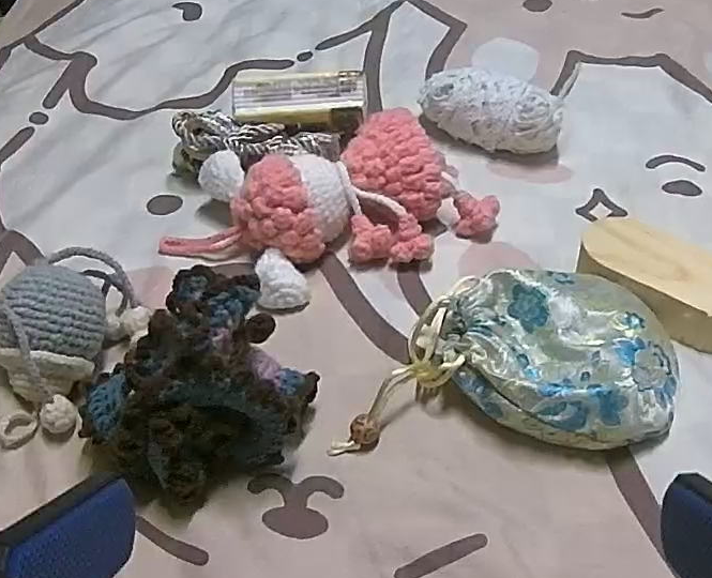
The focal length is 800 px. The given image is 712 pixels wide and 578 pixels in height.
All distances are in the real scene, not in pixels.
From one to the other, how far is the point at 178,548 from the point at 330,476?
6.5 cm

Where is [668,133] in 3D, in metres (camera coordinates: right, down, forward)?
(0.194, -0.098, 0.464)

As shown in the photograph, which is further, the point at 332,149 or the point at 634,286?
the point at 332,149

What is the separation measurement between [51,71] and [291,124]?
0.231 m

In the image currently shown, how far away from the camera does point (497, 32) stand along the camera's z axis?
55.6cm

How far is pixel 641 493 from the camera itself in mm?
288

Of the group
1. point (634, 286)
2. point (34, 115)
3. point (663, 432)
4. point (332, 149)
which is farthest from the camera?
point (34, 115)

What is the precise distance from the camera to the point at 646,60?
521 millimetres

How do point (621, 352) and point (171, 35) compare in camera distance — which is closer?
point (621, 352)

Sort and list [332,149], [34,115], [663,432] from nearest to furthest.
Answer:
[663,432] < [332,149] < [34,115]

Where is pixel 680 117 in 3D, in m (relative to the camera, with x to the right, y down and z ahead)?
(0.207, -0.111, 0.473)

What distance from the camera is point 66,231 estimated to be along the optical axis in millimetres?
415

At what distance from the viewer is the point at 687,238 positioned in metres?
0.398

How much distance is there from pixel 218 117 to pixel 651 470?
0.299 meters

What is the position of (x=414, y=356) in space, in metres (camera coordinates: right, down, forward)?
(0.025, 0.029, 0.339)

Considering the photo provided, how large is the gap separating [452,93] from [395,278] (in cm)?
12.9

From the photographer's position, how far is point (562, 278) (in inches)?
13.36

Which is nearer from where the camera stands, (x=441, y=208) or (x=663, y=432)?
(x=663, y=432)

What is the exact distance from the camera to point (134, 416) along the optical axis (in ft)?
0.872

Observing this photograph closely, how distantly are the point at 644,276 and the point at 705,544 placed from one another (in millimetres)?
252

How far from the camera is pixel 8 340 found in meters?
0.317

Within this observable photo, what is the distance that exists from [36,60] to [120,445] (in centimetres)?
41.1

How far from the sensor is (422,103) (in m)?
0.460
